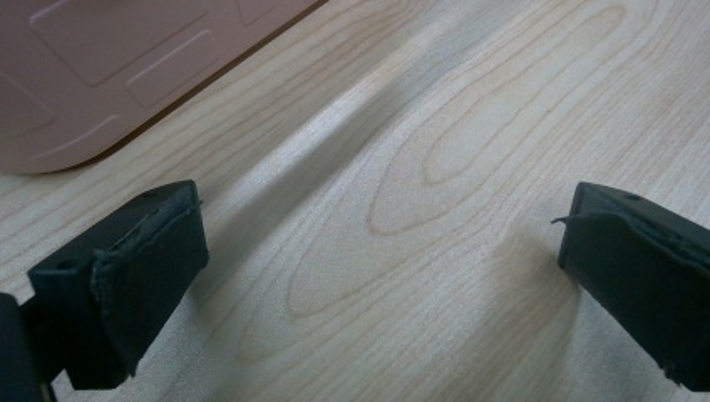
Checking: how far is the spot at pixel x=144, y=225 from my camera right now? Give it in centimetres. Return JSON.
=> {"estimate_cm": 6.5}
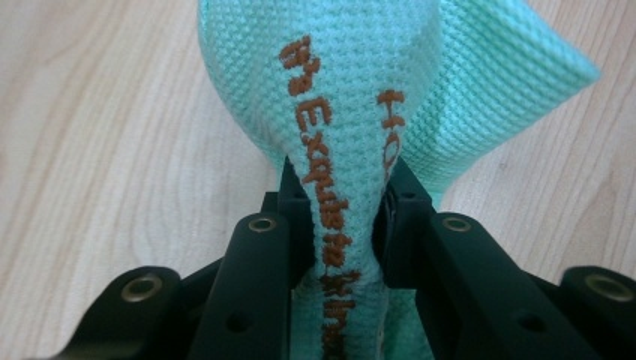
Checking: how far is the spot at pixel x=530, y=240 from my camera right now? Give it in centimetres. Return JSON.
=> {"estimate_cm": 12.1}
